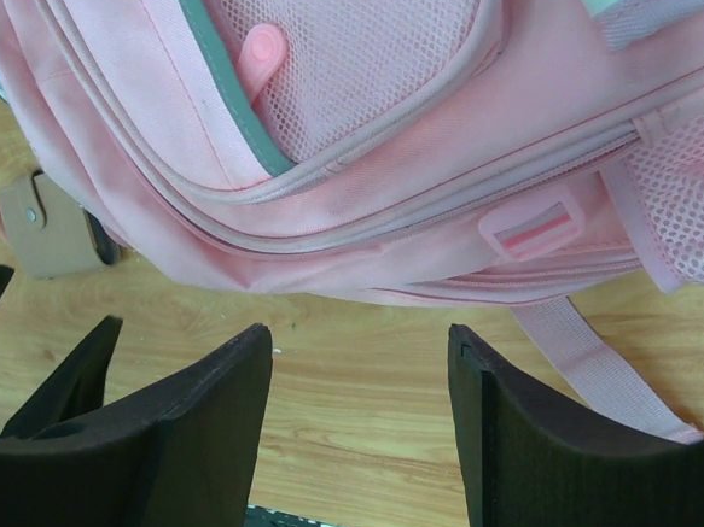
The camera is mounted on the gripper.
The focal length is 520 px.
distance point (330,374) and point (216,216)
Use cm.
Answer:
14.7
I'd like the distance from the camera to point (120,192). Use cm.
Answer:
23.2
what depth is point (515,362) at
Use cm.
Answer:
26.1
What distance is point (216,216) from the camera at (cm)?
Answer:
21.8
